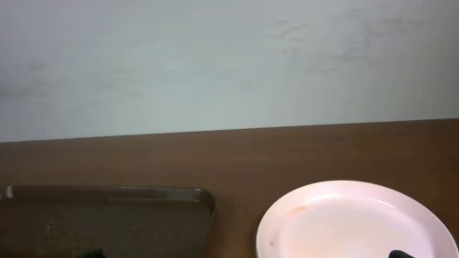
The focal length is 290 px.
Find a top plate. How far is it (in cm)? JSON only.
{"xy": [358, 244], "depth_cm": 31.2}
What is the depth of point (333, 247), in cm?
31.2
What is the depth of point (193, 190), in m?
0.418
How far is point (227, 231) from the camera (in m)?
0.356
